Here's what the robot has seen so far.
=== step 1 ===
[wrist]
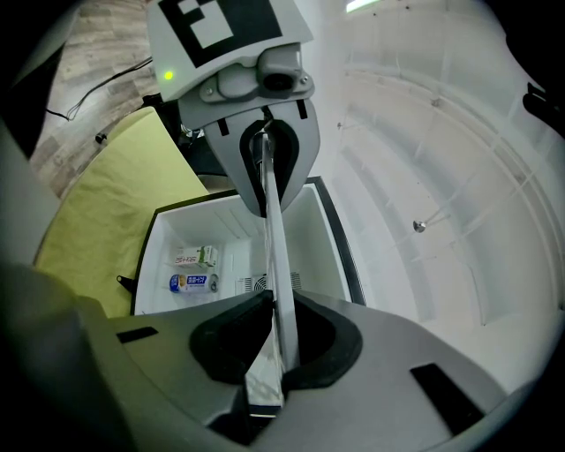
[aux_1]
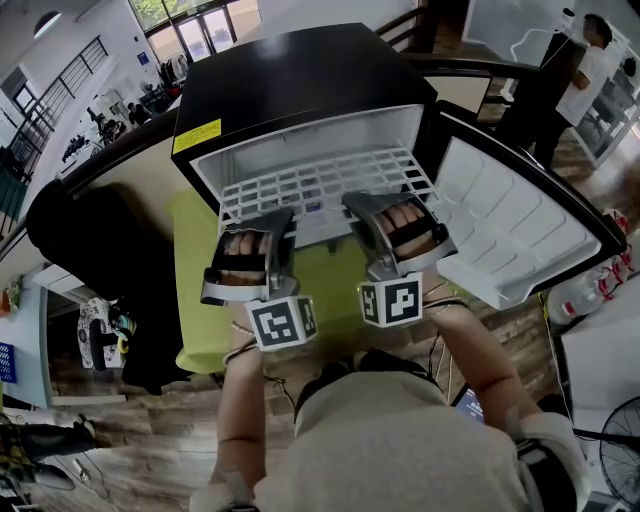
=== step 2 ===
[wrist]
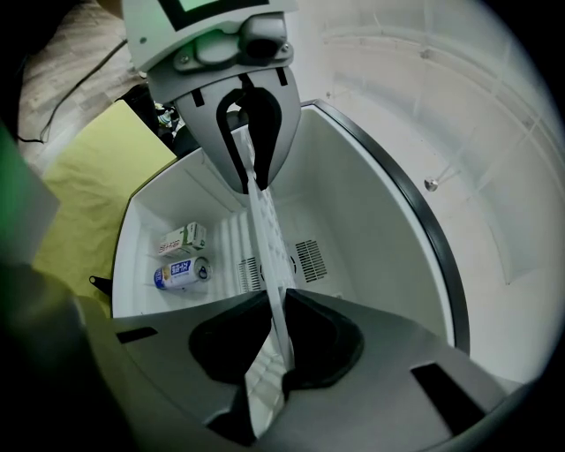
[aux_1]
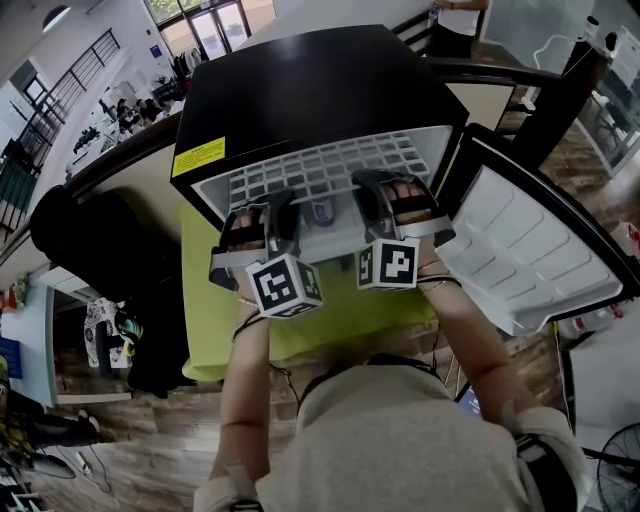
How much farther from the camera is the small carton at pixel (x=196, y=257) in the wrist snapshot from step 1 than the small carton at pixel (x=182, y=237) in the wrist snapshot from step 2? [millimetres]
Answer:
81mm
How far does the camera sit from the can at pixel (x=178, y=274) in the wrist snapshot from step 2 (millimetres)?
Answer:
199mm
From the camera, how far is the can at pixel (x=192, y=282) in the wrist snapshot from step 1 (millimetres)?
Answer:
279mm
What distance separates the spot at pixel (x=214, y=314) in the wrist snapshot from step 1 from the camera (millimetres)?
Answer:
56mm
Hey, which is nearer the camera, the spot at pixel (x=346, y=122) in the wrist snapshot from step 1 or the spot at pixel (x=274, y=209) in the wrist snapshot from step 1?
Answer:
the spot at pixel (x=274, y=209) in the wrist snapshot from step 1
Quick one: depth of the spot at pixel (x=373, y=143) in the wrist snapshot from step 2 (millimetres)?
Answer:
109mm
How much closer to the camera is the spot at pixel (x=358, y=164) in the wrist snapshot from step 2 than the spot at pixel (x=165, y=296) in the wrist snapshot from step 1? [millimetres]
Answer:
133mm
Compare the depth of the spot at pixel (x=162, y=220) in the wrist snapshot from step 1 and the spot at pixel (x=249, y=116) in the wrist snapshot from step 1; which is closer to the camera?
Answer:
the spot at pixel (x=249, y=116) in the wrist snapshot from step 1
